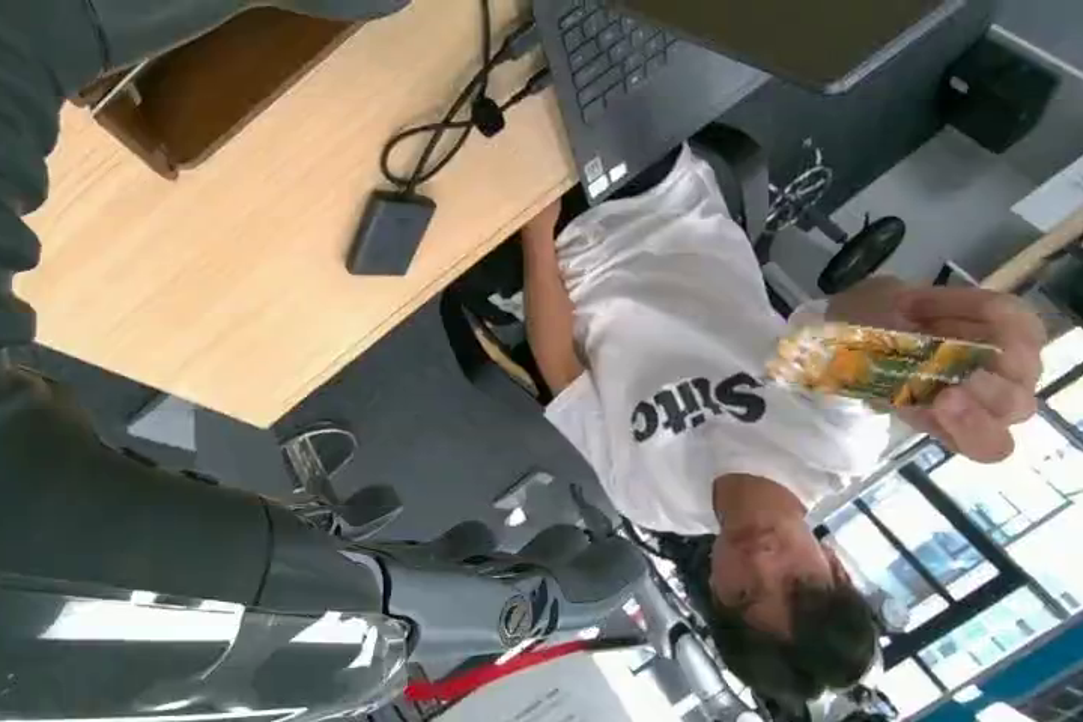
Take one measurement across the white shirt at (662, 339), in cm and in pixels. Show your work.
Real size ≈ 40.7 cm
Endpoints: (577, 218), (757, 474)
Size in pixels = sqrt((757 - 577)^2 + (474 - 218)^2) = 313 px
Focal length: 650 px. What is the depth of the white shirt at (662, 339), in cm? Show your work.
Distance from the camera = focal length * real size / size in pixels = 650 * 40.7 / 313 = 84.5 cm
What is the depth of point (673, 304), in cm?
87.6
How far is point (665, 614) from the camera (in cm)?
179.3
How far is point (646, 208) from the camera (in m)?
0.885
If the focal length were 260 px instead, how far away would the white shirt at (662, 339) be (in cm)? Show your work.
Distance from the camera = focal length * real size / size in pixels = 260 * 40.7 / 313 = 33.8 cm
